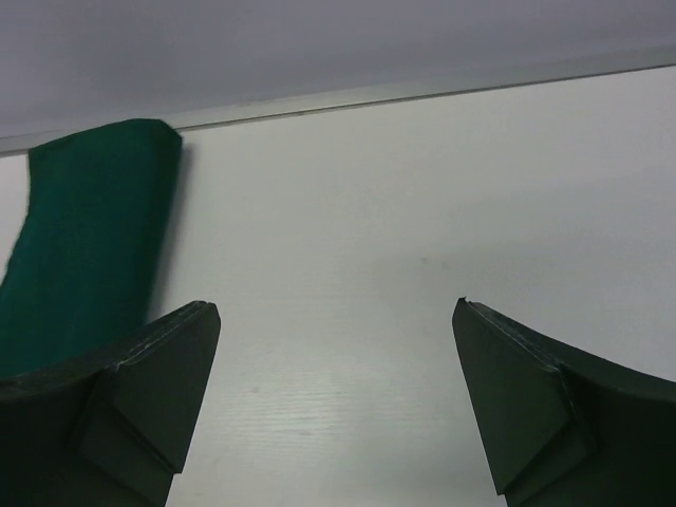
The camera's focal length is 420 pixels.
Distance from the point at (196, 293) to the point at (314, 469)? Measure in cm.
Somewhere around 17.6 cm.
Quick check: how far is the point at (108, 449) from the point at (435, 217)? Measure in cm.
My estimate is 30.7 cm.
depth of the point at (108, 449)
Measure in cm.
Roughly 8.0 cm from the viewpoint.
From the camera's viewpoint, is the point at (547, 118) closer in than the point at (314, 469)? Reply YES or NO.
NO
